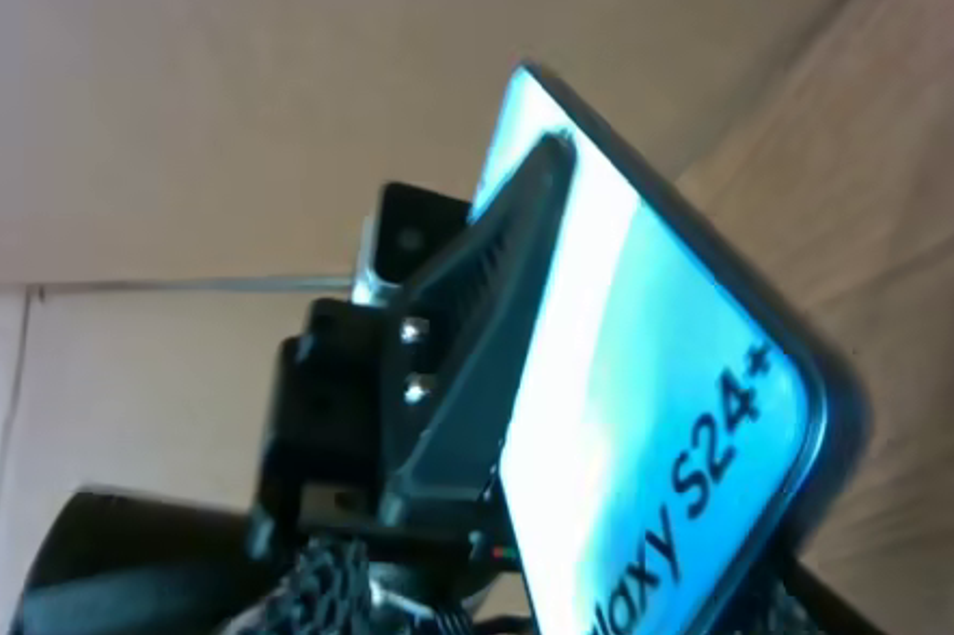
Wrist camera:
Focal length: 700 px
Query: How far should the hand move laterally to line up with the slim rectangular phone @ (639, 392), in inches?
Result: 0.4 in to the right.
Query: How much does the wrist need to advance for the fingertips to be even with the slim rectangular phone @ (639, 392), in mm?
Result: Around 21 mm.
